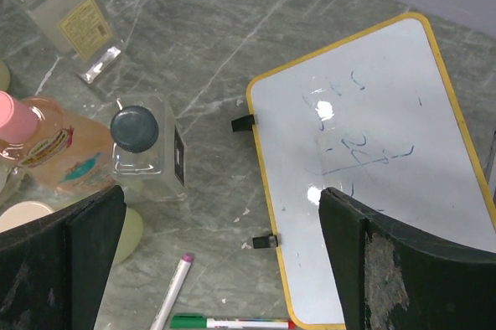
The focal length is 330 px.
(1) tcp to the orange bottle @ (63, 148) along the approach axis, how far
Solution: 10 cm
(2) In 3D, how far are the fingertips from the pink marker @ (157, 324)?
Solution: 29 cm
(3) Could you work out how far sideways the hand needs to shift to line up with the orange bottle @ (63, 148)?
Solution: left 14 cm
